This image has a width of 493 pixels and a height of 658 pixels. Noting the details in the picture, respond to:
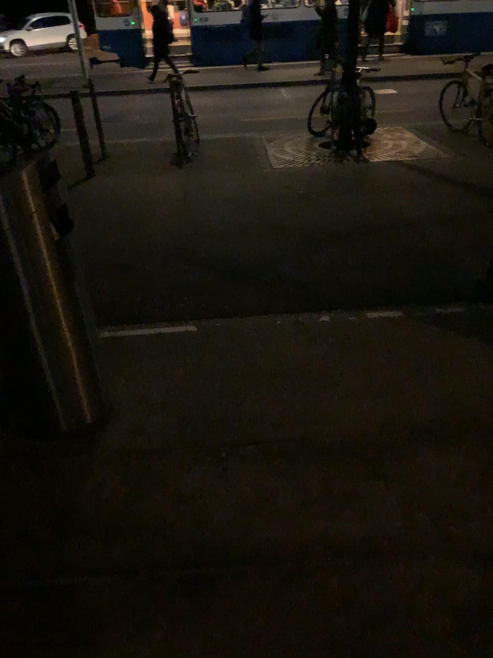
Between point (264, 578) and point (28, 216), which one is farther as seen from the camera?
point (28, 216)

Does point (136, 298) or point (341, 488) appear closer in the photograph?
point (341, 488)

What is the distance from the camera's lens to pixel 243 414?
218 cm

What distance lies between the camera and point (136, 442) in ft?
6.82

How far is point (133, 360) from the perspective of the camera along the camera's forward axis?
8.51ft

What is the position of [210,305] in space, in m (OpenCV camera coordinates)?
(-0.22, -0.10, 3.36)

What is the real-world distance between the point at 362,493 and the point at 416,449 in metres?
0.30

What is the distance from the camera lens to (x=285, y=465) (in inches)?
75.9

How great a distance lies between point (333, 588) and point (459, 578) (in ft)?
1.16

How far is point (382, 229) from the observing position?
4.39 metres

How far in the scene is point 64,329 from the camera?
75.7 inches

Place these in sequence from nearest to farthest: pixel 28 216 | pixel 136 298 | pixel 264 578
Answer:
pixel 264 578, pixel 28 216, pixel 136 298

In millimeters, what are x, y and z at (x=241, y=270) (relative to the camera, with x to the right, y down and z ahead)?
(-28, -365, 3820)

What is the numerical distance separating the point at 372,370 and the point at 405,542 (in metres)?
0.89

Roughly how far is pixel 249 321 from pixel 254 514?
4.10 feet

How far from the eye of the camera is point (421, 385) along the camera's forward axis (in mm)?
2273

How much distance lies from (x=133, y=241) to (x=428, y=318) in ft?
8.32

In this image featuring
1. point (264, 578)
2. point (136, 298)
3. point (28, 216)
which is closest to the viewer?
point (264, 578)

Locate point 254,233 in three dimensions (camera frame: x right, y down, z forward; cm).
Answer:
(7, -71, 441)

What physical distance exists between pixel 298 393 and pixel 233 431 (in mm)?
349

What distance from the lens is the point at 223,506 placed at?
1.78m

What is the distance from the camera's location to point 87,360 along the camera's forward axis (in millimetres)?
2055
